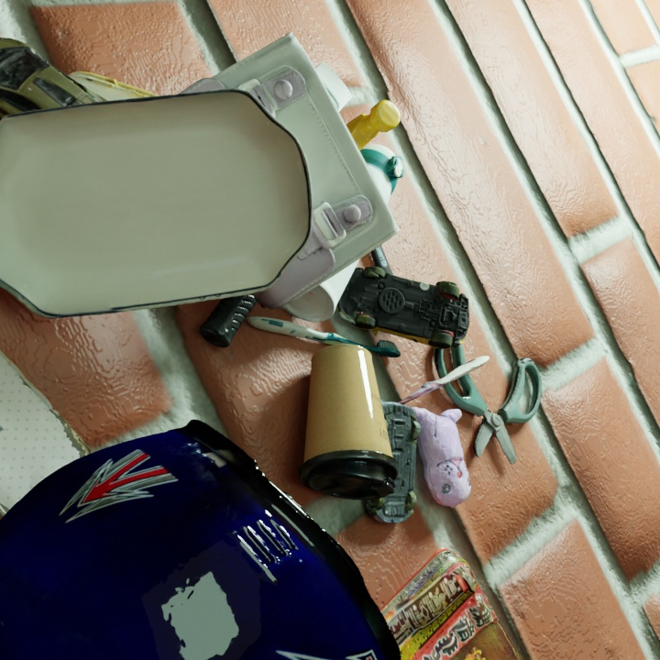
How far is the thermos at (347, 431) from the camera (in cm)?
79.9
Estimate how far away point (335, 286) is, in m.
0.853
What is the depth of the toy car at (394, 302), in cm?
90.7
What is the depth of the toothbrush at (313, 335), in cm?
86.5
